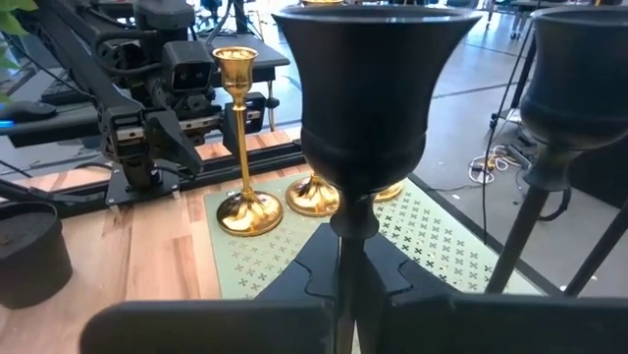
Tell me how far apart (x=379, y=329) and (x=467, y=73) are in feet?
15.15

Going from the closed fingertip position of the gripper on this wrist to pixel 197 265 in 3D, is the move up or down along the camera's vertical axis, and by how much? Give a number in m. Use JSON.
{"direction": "down", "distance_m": 0.109}

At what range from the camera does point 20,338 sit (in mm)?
375

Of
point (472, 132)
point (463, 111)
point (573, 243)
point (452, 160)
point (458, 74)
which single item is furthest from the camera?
point (458, 74)

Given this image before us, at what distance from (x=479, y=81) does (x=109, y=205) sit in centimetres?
414.7

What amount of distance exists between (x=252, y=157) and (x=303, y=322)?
68.3cm

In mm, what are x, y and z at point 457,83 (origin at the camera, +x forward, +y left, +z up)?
(3698, -1721, 1116)

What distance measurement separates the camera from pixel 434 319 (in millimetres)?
45

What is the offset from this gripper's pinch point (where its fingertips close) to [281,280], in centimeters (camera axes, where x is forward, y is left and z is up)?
(-4.5, 1.7, -0.2)

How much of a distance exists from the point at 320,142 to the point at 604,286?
191.6 centimetres

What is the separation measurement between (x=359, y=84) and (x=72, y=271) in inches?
21.69

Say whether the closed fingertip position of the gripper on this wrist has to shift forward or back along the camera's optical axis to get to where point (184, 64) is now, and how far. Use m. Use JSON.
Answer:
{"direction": "forward", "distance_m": 0.227}

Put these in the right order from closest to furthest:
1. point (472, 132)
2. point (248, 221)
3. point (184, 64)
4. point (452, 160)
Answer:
point (248, 221), point (184, 64), point (452, 160), point (472, 132)

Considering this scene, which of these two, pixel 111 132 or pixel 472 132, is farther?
pixel 472 132

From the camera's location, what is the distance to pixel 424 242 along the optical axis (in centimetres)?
29.3

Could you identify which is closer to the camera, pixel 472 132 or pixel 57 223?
pixel 57 223

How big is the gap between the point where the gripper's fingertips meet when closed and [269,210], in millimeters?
216

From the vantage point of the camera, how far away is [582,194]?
1933 mm

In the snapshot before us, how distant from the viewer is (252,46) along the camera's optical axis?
1.04m

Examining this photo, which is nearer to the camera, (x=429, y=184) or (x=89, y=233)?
(x=89, y=233)

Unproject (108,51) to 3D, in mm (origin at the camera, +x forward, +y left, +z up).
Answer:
(403, 261, 162)

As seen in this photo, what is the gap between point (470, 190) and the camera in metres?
1.99

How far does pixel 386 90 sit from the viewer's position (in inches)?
2.44

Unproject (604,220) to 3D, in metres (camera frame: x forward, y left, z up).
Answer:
(1.733, -1.626, -0.235)

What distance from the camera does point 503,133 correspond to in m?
2.59

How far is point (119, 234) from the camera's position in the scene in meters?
0.52

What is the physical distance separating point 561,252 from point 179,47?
75.26 inches
